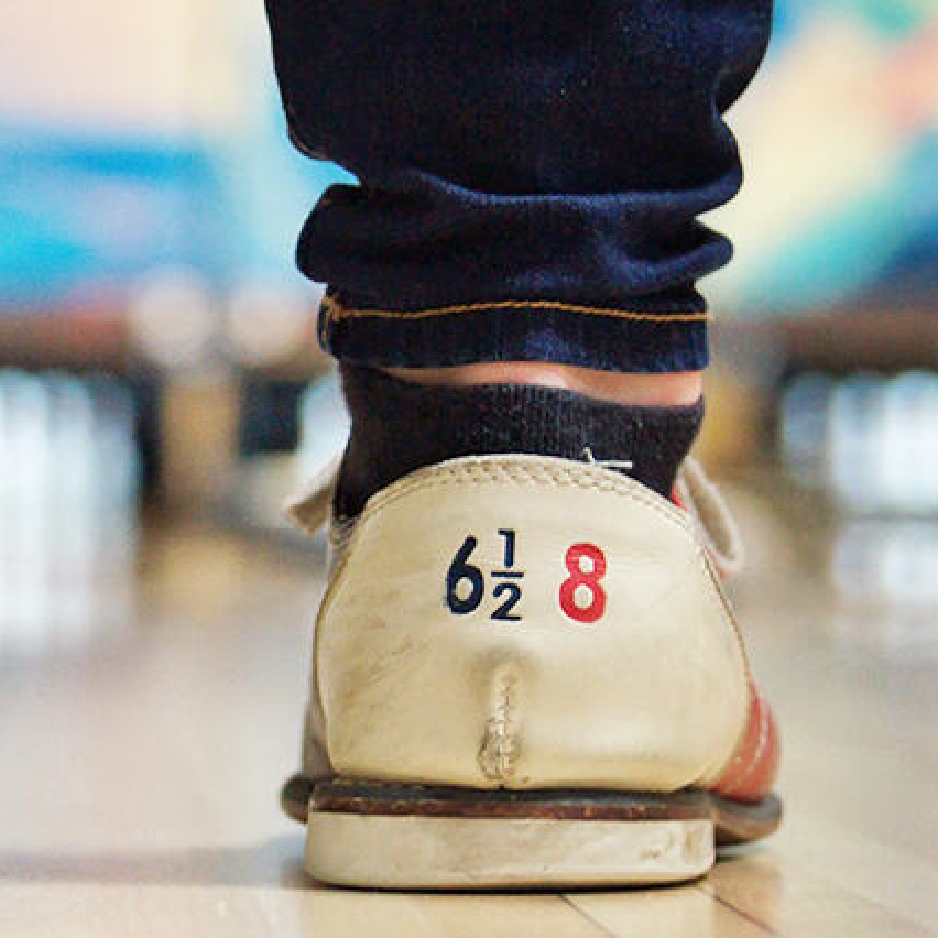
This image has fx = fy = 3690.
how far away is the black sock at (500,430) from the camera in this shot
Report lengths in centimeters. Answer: 63.7
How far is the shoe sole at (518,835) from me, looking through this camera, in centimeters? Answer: 62.0
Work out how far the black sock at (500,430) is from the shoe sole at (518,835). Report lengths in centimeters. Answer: 7.1
